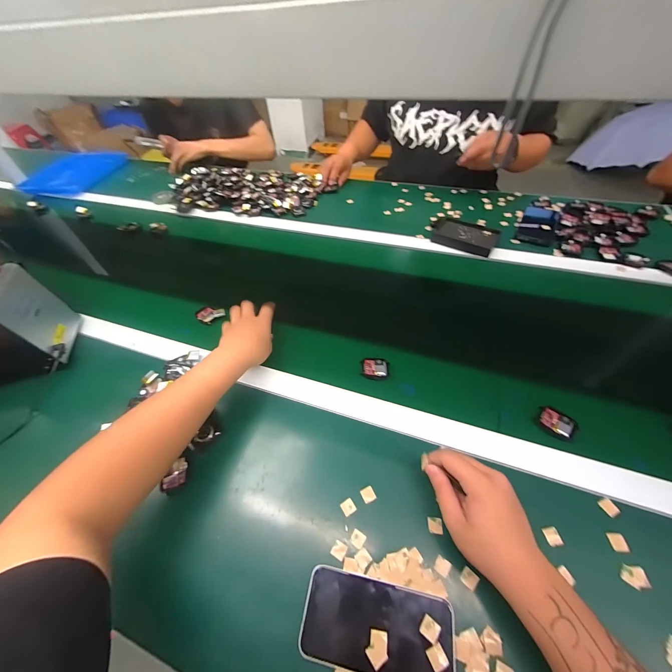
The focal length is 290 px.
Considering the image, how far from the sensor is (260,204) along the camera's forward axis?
0.844m

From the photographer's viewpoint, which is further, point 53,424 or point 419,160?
point 419,160

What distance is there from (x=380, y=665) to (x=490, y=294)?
0.883 m

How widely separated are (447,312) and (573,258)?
0.384 metres

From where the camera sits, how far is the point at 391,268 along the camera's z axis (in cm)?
100.8

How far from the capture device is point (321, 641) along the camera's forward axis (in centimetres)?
28.1

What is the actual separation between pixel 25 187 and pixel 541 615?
168.2 cm

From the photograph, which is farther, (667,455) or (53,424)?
(667,455)

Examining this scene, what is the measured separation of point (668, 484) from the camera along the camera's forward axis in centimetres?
39.8

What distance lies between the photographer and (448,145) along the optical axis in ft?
2.834

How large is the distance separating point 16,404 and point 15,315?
0.144 meters

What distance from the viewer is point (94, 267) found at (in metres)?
1.366

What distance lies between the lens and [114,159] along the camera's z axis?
122.8 centimetres

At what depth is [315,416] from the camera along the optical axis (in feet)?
1.608

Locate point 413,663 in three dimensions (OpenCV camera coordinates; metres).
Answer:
(0.072, 0.306, 0.270)

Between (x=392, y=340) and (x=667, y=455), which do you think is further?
(x=392, y=340)

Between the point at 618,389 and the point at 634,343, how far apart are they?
14.1 cm

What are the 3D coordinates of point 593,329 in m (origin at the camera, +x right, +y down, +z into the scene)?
(0.751, -0.020, 0.844)

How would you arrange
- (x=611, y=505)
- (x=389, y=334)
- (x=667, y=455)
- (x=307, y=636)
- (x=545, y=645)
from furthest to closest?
(x=389, y=334) > (x=667, y=455) > (x=611, y=505) > (x=307, y=636) > (x=545, y=645)

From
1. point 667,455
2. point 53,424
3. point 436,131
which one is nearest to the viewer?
point 53,424

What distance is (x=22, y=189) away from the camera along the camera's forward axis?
102.1 cm

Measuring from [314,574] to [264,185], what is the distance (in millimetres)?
972

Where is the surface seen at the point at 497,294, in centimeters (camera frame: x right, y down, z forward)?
(49.8, -12.9, 88.9)
